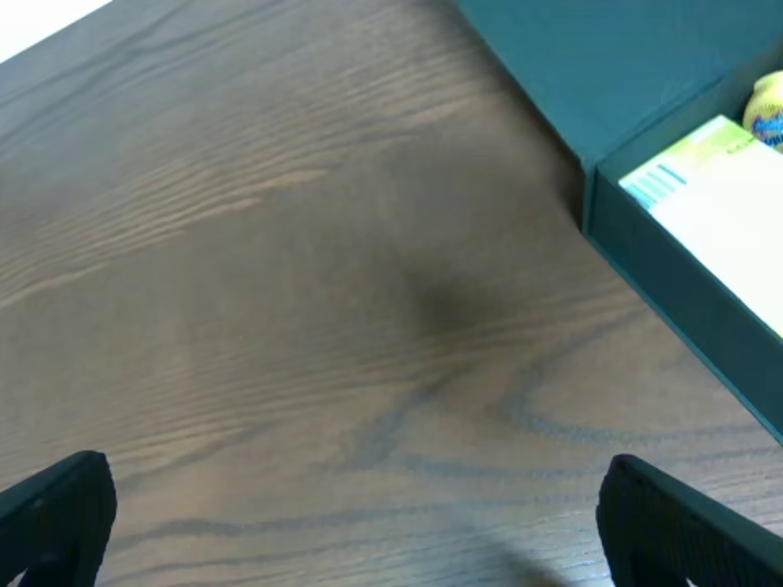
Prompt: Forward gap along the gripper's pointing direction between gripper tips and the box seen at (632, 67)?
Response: Approximately 23 cm.

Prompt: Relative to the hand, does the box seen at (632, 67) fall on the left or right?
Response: Hmm, right.

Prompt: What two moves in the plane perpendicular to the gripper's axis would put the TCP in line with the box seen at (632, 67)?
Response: It's 15 cm to the right and 6 cm up.

